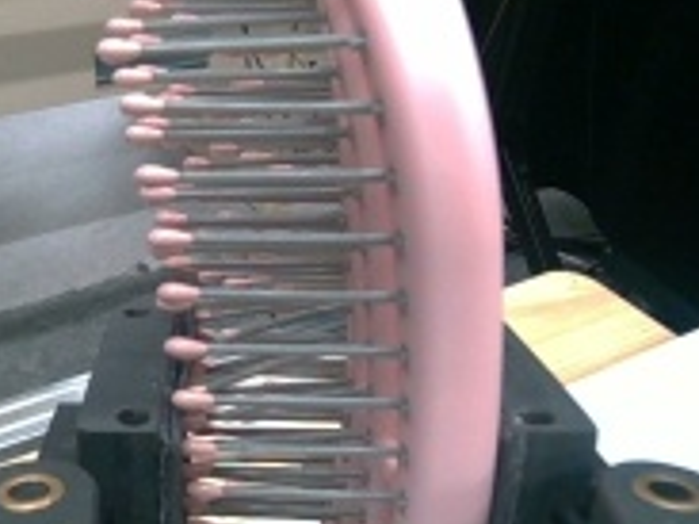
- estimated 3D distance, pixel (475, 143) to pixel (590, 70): 1.60 meters
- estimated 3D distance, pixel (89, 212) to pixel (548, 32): 0.93 meters
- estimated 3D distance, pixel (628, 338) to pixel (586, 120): 1.16 meters
